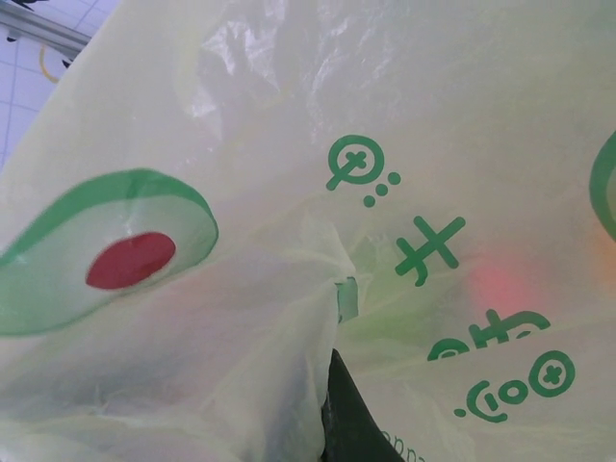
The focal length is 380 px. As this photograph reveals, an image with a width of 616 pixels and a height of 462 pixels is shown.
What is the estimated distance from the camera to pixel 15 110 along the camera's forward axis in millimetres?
674

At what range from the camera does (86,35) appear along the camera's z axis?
0.73 metres

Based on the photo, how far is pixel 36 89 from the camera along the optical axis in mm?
697

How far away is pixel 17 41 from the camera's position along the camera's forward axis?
2.223 feet

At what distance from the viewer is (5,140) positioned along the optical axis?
663 mm
